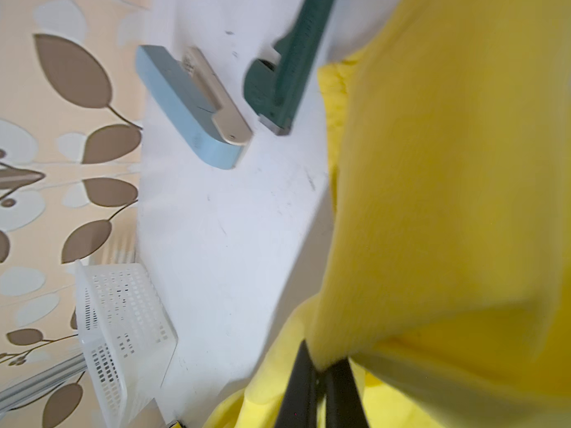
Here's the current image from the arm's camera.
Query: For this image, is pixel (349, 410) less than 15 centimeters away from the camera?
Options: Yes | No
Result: Yes
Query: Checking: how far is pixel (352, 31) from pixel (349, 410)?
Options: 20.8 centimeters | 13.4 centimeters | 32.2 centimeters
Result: 20.8 centimeters
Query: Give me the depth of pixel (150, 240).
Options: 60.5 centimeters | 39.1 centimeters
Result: 60.5 centimeters
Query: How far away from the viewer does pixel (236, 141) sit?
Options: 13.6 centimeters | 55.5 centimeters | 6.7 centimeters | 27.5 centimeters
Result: 27.5 centimeters
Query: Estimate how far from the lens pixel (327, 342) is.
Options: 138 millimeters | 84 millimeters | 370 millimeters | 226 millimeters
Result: 84 millimeters
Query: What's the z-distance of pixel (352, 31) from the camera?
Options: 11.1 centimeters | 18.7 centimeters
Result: 18.7 centimeters
